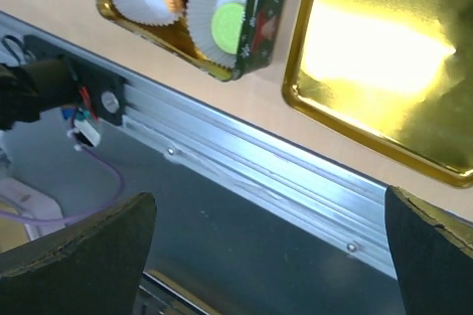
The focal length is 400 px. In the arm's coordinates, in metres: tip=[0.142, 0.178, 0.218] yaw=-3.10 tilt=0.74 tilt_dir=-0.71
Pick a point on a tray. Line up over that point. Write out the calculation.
Tray: at (440, 8)
Spot straight below the gripper: (420, 86)
Offset right in the image ≈ 0.008 m
Offset up in the image ≈ 0.056 m
Image right, in the arm's axes = (cos(yaw), sin(yaw)) = (cos(-3.10), sin(-3.10)) = (-0.999, -0.042)
Image up, in the arm's axes = (-sin(yaw), cos(yaw)) = (0.042, -0.999)
Move = offset right * image right + offset up * image up = 0.008 * (-0.999, -0.042) + 0.056 * (0.042, -0.999) = (-0.006, -0.056) m
Target = tip + move = (0.142, 0.178) + (-0.006, -0.056) = (0.136, 0.122) m
Distance to move = sqrt((-0.006)^2 + (-0.056)^2) = 0.056 m
Lined up already (within 0.02 m)? 0.056 >= 0.02, so no
